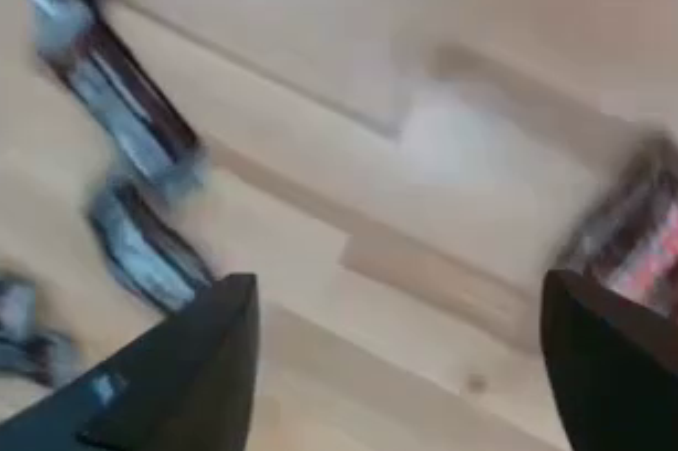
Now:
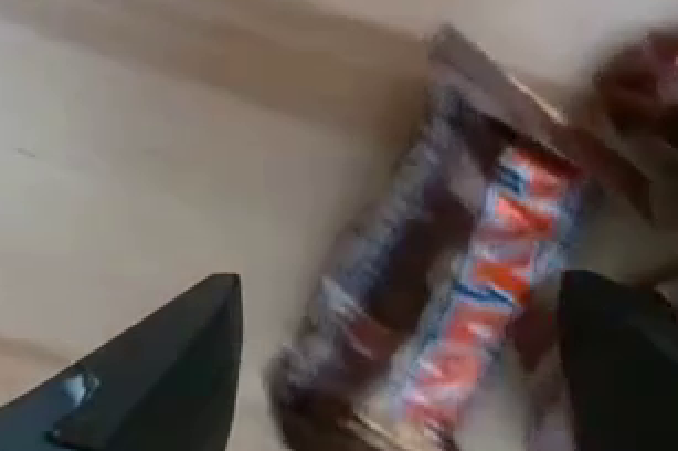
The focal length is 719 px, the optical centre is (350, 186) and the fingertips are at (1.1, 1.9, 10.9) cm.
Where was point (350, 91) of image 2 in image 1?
[612, 151]
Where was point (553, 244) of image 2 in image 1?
out of view
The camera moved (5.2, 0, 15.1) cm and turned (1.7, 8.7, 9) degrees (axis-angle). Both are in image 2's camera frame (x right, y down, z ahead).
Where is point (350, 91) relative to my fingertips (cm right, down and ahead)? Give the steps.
In image 1: (612, 151)
Lens distortion: small
With the camera's turn undone = (612, 151) rotated by (-1.7, -8.7, -9) degrees = (487, 143)
Parallax in x = 487 − 350 = 137 px
Pixels from centre = 487 − 350 = 137 px
Depth = (focal length × move right − pixels from centre × move ahead) ÷ parallax = (719 × 5.2 − 137 × 15.1) ÷ 137 = (3738.8 − 2068.7) ÷ 137 = 1670.1 ÷ 137 = 12.2 cm
Right of the camera = (x − centre x) × depth ÷ focal length = (350 − 350) × 12.2 ÷ 719 = 0.0 cm
Down from the camera = (y − centre y) × depth ÷ focal length = (91 − 186) × 12.2 ÷ 719 = -1.6 cm
Offset = (right, down, depth) − fingertips = (0.0, -1.6, 12.2) − (1.1, 1.9, 10.9) = (-1.1, -3.5, 1.3) cm
If I closed now, would that point be between the fingertips? no
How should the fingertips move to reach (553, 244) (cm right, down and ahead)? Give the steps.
In image 1: out of view, so can't triangulate
Depth ≈ 11.0 cm
Right of the camera = (x − centre x) × depth ÷ focal length = (553 − 350) × 11.0 ÷ 719 = 3.1 cm
Down from the camera = (y − centre y) × depth ÷ focal length = (244 − 186) × 11.0 ÷ 719 = 0.9 cm
Offset = (right, down, depth) − fingertips = (3.1, 0.9, 11.0) − (1.1, 1.9, 10.9) = (2.0, -1.0, 0.1) cm
If I closed now, would that point be between the fingertips? maybe
